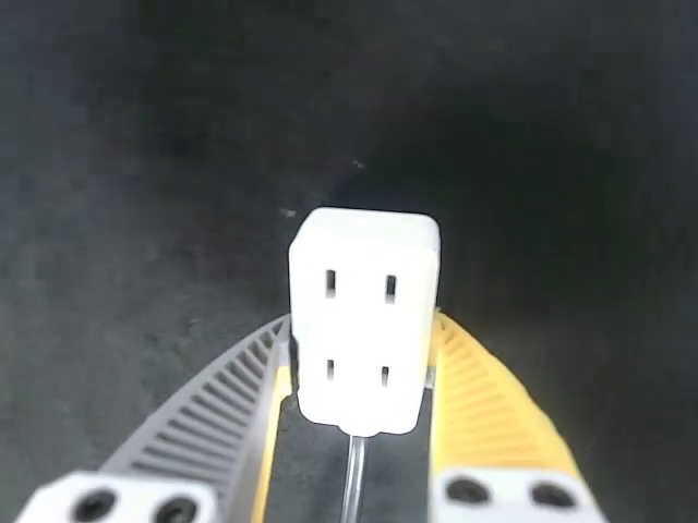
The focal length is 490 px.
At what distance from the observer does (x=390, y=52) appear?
0.115 m

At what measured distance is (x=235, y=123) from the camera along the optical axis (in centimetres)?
12.5

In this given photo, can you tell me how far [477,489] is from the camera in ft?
0.246

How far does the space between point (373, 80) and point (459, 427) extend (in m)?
0.078

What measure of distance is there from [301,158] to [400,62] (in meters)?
0.033

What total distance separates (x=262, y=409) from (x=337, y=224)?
0.041 meters

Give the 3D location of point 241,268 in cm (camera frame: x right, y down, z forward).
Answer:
(-2.7, 0.4, 13.8)

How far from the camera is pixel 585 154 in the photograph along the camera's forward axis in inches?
4.60

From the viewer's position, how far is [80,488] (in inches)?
2.78

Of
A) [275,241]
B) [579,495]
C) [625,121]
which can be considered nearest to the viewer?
[579,495]

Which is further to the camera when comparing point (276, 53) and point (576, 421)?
point (576, 421)

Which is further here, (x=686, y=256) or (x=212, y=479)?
(x=686, y=256)

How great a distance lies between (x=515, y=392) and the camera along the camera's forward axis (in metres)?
0.098

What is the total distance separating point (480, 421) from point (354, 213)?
50 mm

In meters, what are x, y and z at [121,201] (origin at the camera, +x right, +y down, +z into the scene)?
(-0.059, -0.015, 0.135)

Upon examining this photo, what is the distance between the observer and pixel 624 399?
0.138m

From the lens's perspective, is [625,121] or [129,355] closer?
[625,121]

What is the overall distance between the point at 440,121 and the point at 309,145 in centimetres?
3.2

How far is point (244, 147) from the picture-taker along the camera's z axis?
12.6cm

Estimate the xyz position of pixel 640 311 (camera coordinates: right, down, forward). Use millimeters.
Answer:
(78, 15, 128)

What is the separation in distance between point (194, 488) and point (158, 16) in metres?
0.103

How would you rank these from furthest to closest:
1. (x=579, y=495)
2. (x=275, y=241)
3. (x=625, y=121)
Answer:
1. (x=275, y=241)
2. (x=625, y=121)
3. (x=579, y=495)

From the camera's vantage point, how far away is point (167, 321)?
147mm
